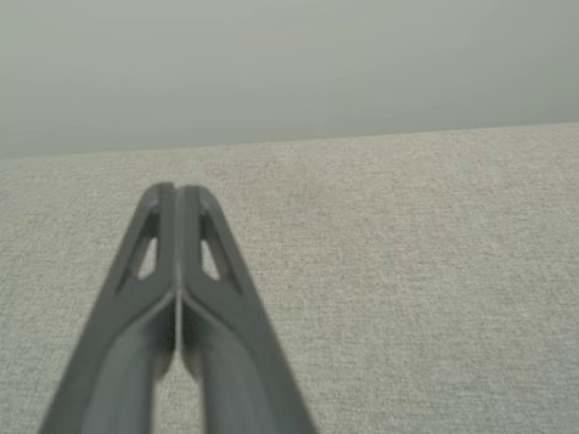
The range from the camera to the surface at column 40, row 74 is 67 centimetres.
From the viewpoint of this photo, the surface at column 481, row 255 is 34 centimetres away.
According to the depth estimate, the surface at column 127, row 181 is 43 centimetres from the camera.
